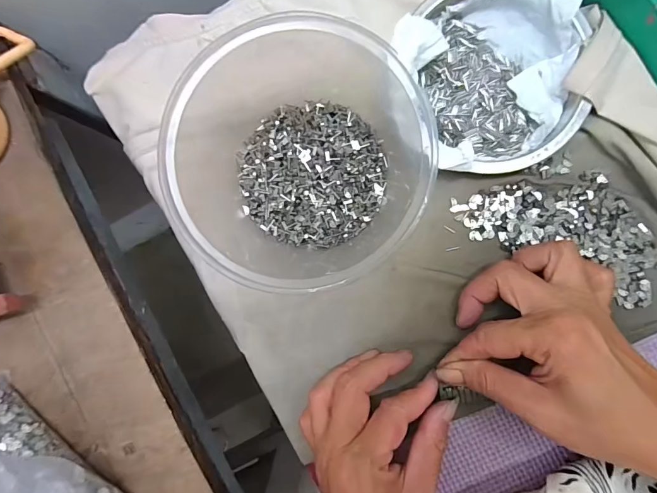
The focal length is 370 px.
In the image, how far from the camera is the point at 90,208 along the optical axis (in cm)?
30.3

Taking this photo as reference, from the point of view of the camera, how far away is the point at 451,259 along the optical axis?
248 mm

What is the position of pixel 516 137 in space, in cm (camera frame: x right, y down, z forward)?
(12.7, -7.4, 24.2)

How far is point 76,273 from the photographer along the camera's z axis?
24.8 cm

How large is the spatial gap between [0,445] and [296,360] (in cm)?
17.3

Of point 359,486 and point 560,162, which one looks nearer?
point 359,486

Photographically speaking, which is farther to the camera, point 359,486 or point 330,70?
point 330,70

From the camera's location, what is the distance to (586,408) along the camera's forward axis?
0.179 meters

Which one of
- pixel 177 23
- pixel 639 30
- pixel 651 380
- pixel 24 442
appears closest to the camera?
pixel 651 380

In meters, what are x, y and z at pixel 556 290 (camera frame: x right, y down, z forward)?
(0.129, 0.025, 0.206)

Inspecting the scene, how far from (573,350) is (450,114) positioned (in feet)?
0.532

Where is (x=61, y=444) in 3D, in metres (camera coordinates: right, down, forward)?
(-0.164, 0.121, 0.241)

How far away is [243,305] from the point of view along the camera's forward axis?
0.264 meters

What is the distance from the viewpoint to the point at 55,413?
247 millimetres

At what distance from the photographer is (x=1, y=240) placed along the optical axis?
0.819 feet

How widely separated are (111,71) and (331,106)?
16.4 cm

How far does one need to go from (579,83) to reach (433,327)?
0.176 metres

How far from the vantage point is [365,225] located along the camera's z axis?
0.259 metres

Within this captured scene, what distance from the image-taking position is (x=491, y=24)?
242 millimetres

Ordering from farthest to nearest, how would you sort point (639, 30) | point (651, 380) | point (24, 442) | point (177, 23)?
point (177, 23) > point (24, 442) > point (639, 30) > point (651, 380)

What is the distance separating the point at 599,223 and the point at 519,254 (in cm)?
6.1

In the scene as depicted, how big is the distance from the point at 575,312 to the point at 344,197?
0.150m

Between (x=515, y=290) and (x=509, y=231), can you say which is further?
(x=509, y=231)
